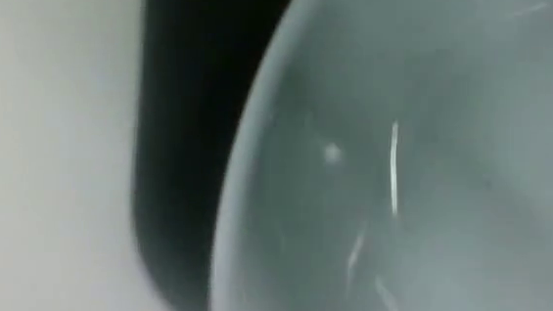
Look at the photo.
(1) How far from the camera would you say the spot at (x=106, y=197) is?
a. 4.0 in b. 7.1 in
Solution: b
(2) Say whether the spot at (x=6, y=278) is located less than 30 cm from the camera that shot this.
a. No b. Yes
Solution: b
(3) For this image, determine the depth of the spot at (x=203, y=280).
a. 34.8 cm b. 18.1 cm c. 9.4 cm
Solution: b
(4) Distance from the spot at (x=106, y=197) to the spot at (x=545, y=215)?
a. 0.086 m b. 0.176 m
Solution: a
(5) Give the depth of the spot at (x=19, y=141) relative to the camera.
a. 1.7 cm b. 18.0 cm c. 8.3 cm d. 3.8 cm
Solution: b
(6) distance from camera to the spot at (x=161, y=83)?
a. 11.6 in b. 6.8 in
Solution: b
